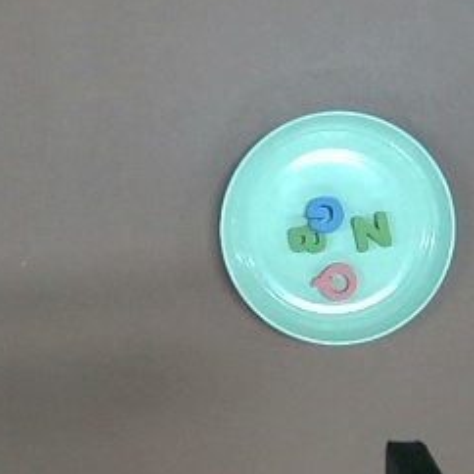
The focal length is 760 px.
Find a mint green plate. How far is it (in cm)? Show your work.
Location: (335, 212)
Edge pixels: (255, 145), (420, 310)
Apparent span = sqrt((420 - 255)**2 + (310 - 145)**2) = 233 px
True span ~ 19.7 cm
Distance from the camera = focal length * true span / apparent span = 760 * 19.7 / 233 = 64.3 cm
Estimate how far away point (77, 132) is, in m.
0.669
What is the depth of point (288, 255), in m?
0.661
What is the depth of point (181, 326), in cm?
67.1
